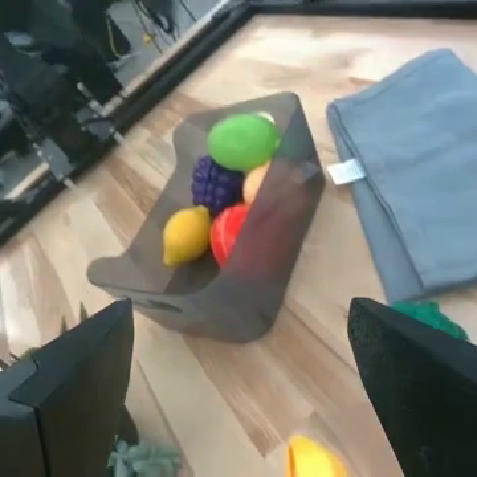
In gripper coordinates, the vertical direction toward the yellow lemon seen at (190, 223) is down.
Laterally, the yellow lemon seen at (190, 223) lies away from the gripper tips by 2.1 cm to the left.
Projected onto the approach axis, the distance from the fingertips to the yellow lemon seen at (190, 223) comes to 26.8 cm.
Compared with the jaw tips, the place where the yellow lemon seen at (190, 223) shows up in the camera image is higher.
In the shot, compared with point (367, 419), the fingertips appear higher.
